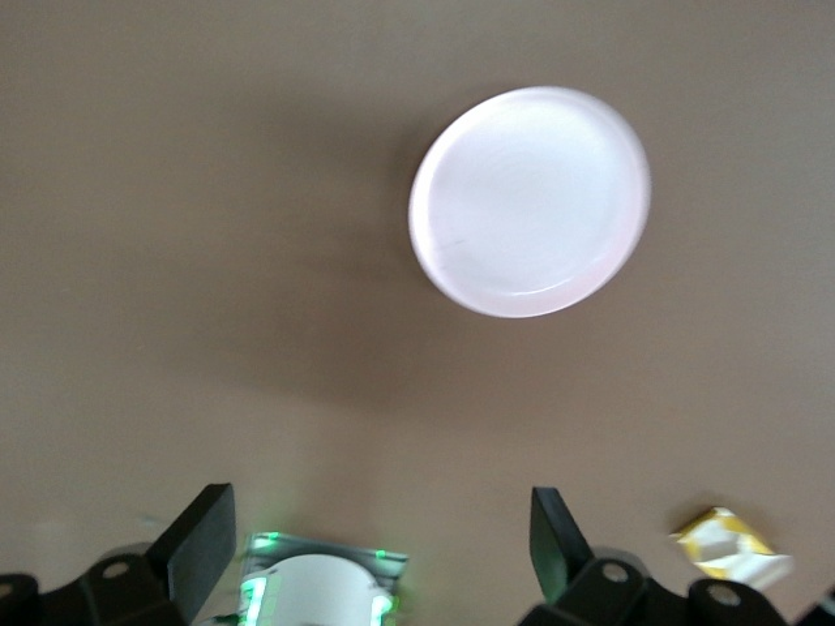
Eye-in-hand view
In the real world, how wide is the pink plate in centimetres? Format: JSON
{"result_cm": 18.7}
What's the length of the vector from the small yellow wrapper at (732,549) to the pink plate at (529,204) in centimetres? Format: JSON
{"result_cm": 50.3}
